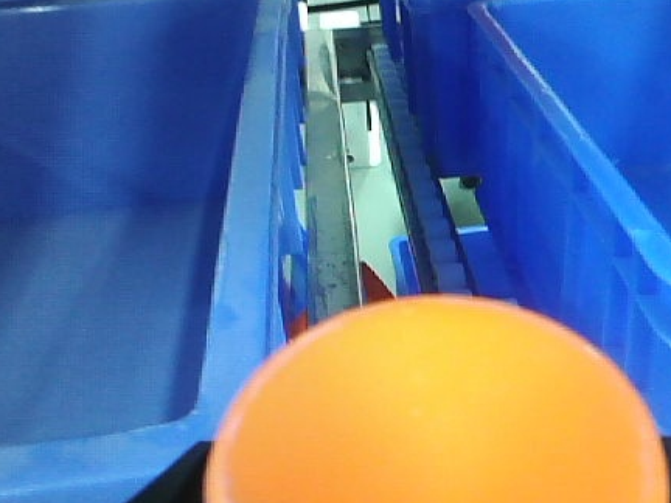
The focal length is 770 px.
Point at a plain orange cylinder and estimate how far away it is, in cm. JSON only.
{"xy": [437, 478], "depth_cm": 7.7}
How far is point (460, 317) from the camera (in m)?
0.095
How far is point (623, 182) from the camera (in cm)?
33.6
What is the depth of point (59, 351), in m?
0.512
